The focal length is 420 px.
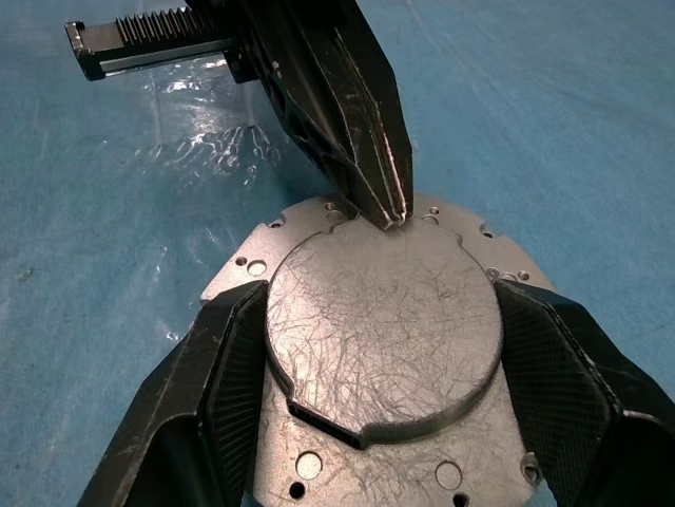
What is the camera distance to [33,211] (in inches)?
6.12

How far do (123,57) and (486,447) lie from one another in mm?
131

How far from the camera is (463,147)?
0.188 meters

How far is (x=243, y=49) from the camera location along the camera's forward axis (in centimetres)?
12.5

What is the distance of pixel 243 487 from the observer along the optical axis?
0.073m

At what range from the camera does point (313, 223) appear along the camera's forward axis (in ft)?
0.359

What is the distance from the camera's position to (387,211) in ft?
0.322

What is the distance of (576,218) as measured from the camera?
0.167 meters

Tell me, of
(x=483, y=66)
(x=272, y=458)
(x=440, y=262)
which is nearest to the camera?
(x=272, y=458)

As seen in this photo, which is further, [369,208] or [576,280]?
[576,280]

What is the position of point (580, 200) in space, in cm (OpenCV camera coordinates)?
(10.3, -2.3, 17.2)

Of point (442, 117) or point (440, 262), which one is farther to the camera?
point (442, 117)

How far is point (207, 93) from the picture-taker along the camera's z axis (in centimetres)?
20.2

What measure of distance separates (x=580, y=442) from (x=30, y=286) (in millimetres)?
159

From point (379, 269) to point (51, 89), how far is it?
19.8 cm

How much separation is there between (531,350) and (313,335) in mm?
43

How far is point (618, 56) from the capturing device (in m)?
0.237

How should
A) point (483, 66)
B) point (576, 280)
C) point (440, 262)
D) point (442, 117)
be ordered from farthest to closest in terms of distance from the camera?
point (483, 66)
point (442, 117)
point (576, 280)
point (440, 262)

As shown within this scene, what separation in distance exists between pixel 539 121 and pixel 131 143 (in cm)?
19.0

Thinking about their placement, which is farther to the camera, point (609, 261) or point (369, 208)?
point (609, 261)

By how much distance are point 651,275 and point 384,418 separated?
13.5 centimetres

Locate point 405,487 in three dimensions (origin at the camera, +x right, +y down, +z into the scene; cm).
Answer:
(1.3, 4.1, 7.3)

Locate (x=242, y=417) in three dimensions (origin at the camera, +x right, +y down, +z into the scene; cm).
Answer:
(-1.6, 2.9, 7.4)
